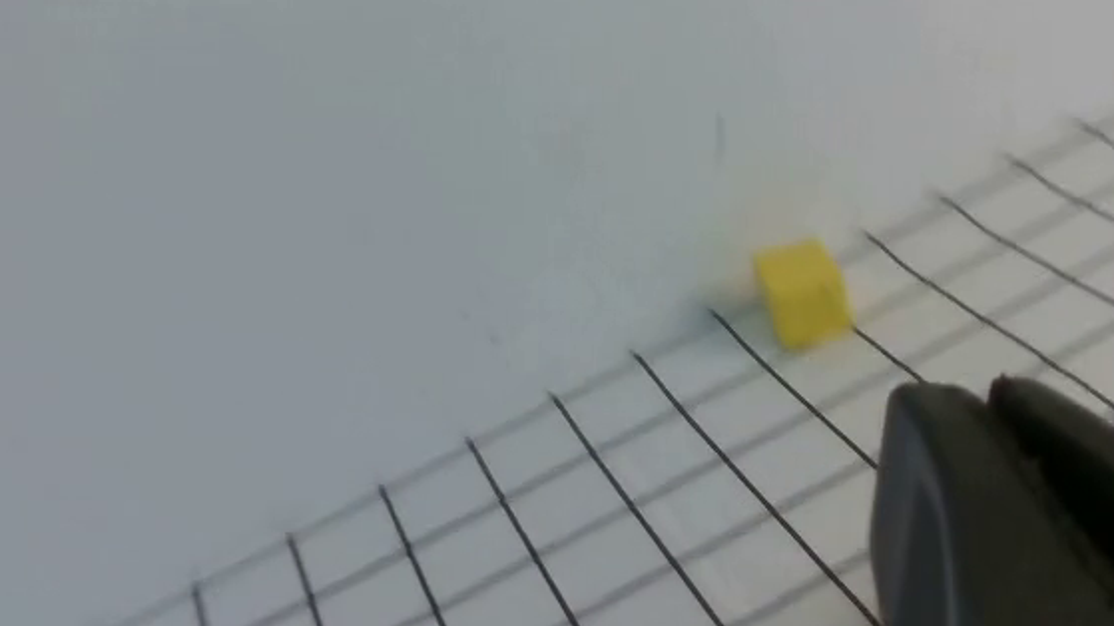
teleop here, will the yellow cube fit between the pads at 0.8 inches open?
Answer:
no
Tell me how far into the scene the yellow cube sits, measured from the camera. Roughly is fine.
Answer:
roughly 24 inches
